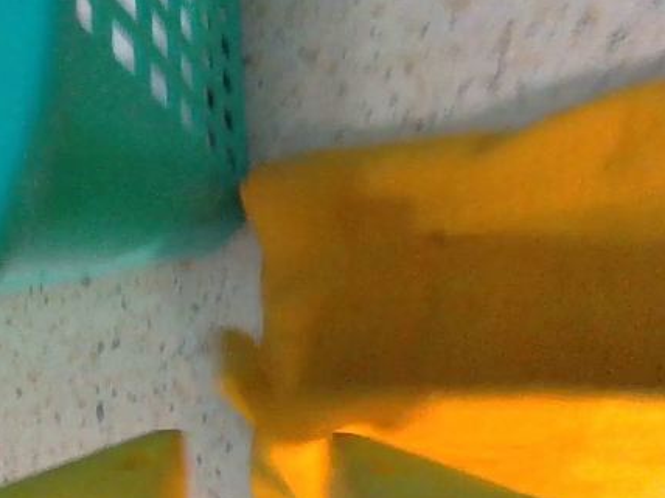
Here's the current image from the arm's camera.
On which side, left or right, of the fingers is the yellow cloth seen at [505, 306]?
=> Right.
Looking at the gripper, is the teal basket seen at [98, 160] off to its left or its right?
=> Left.
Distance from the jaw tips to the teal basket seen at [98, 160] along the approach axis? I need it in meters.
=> Roughly 0.018 meters.
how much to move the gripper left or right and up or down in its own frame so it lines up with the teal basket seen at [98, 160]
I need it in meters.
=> Left: 0.023 meters, up: 0.043 meters.
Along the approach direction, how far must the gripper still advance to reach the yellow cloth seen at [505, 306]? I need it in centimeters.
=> Roughly 3.7 centimeters.
